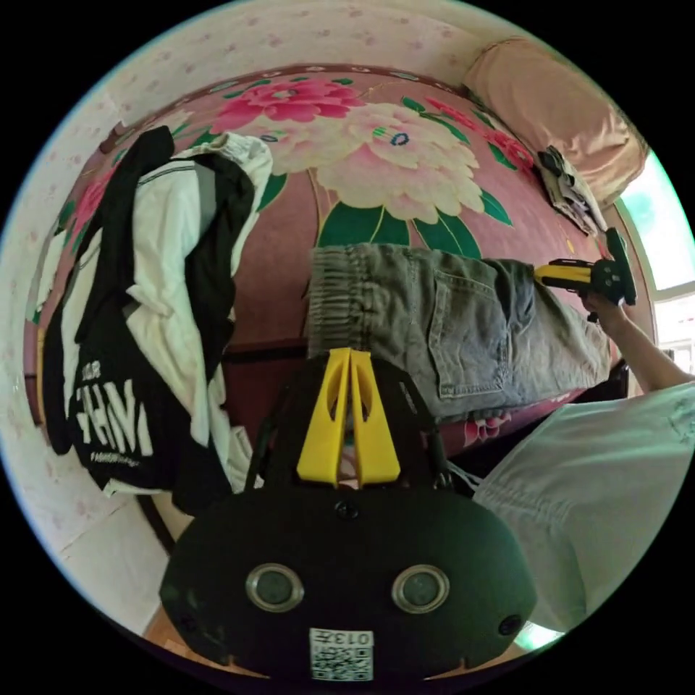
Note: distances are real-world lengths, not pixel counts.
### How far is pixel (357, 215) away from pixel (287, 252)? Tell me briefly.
Taking depth into account, pixel (357, 215) and pixel (287, 252) are 0.131m apart.

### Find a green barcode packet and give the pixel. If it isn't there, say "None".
None

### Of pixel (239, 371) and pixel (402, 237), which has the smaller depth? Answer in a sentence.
From the camera's viewpoint, the closer of pixel (239, 371) and pixel (402, 237) is pixel (239, 371).

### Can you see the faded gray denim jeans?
yes

